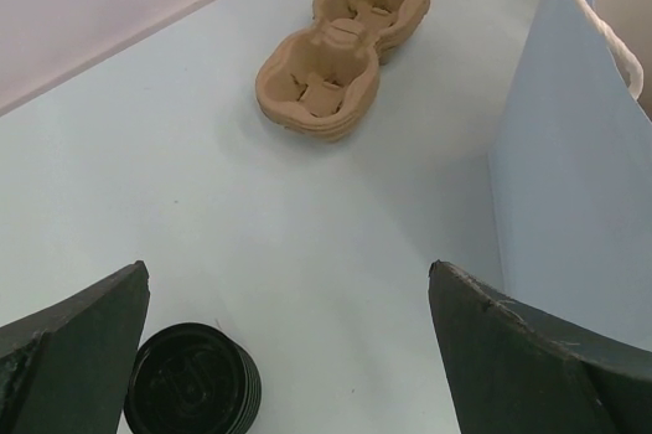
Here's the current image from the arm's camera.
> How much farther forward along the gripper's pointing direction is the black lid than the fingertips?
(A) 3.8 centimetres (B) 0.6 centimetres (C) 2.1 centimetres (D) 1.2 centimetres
(A) 3.8 centimetres
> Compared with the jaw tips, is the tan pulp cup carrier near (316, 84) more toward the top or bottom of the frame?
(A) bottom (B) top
(B) top
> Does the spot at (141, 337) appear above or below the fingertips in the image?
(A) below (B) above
(A) below
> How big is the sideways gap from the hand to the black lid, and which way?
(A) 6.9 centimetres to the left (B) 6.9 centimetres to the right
(A) 6.9 centimetres to the left
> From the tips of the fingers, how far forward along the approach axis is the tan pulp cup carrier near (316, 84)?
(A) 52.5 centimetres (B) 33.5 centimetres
(B) 33.5 centimetres
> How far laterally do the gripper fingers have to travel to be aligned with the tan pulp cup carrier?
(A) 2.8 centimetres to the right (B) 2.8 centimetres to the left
(A) 2.8 centimetres to the right
